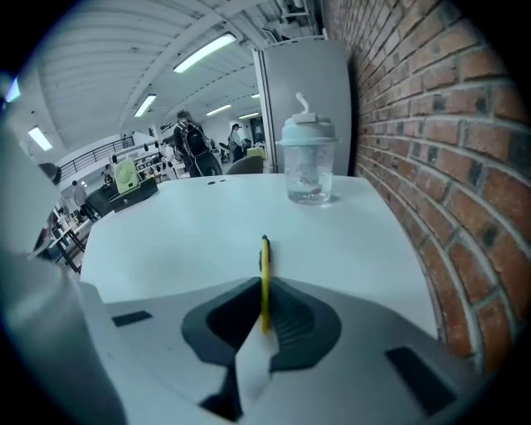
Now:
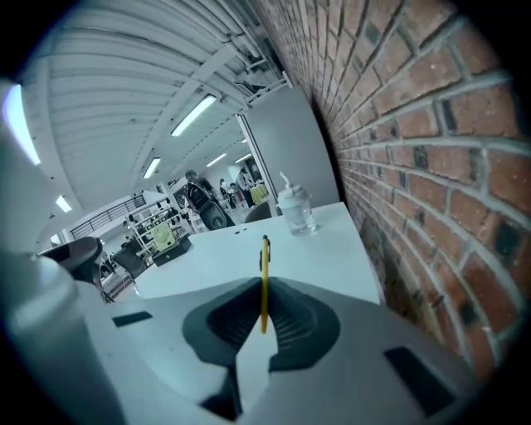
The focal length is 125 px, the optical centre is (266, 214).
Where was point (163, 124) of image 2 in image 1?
[168, 58]
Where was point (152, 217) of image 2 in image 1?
[136, 160]
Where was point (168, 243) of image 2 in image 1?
[130, 185]
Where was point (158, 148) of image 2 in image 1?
[156, 85]
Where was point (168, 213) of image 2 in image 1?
[154, 158]
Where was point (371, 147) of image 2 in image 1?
[428, 119]
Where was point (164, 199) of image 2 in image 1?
[153, 143]
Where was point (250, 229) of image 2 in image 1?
[232, 182]
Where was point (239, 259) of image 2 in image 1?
[195, 218]
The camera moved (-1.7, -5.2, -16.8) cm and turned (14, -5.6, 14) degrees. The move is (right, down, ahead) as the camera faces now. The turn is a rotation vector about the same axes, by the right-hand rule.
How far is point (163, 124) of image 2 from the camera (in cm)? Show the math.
Same point in image 1: (168, 58)
Lens distortion: too large to triangulate
Depth by eye ≈ 174.0 cm
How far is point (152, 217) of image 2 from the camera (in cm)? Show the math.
Same point in image 1: (136, 160)
Lens distortion: too large to triangulate
Depth by eye ≈ 376.5 cm
